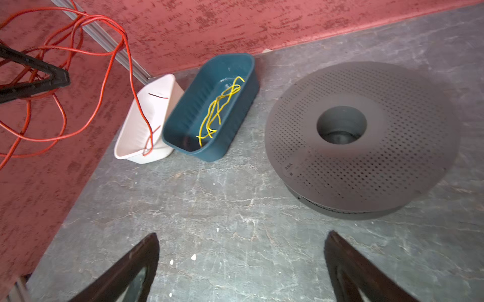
Which of right or left would make the claim 'the grey perforated spool isn't on the gripper's ___' a lie, judging by the camera view?
=> right
Would the grey perforated spool have to move leftward in the picture to reach its centre?
=> yes
